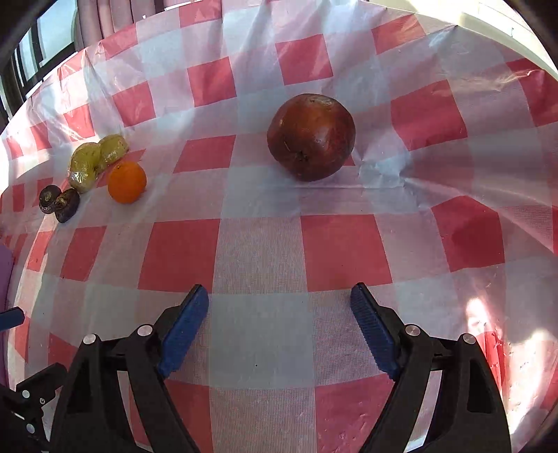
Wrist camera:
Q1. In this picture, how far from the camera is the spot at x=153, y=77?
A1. 17.7 centimetres.

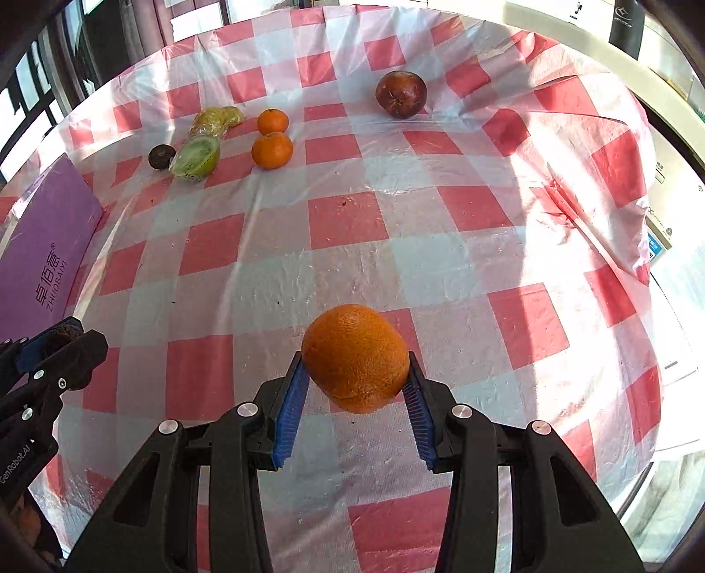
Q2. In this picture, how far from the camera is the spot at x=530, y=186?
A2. 22.9 centimetres.

